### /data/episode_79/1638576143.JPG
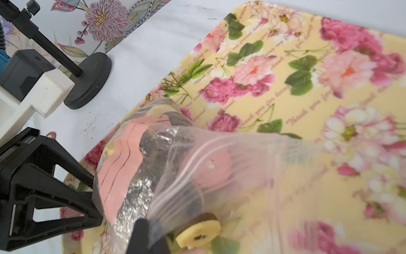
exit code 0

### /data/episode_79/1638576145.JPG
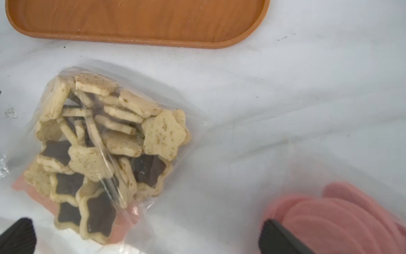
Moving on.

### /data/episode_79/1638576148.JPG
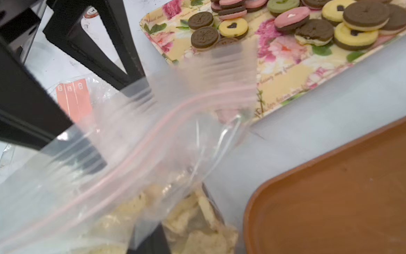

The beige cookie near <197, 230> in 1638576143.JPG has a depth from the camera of 14.5 cm.
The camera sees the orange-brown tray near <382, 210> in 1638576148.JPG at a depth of 16.6 cm.
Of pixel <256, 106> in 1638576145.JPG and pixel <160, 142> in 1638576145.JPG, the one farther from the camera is pixel <256, 106> in 1638576145.JPG.
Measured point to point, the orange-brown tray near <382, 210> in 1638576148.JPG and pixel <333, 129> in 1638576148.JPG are 5.4 cm apart.
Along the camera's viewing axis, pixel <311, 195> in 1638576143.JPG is 16.0 cm out.
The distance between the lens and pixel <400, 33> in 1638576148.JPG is 22.4 cm.
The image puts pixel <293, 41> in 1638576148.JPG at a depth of 25.3 cm.
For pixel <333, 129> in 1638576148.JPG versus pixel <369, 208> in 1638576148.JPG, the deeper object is pixel <333, 129> in 1638576148.JPG.
